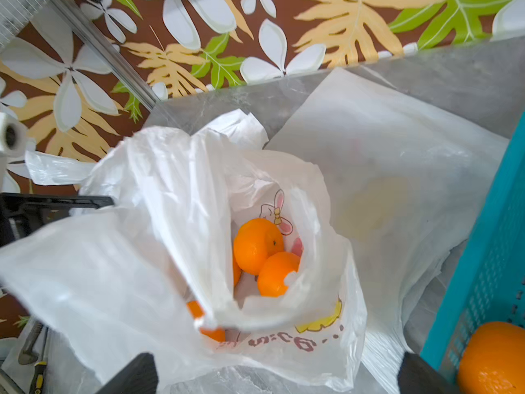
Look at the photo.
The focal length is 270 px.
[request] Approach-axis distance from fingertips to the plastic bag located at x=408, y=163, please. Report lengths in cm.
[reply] Approx. 29.4 cm
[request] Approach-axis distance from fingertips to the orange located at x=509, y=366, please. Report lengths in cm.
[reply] Approx. 7.2 cm
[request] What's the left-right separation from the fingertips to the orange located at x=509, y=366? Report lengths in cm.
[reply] 17.1 cm to the right
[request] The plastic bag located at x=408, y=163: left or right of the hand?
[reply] Right
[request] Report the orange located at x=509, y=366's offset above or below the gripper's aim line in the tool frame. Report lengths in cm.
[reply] 9.7 cm down
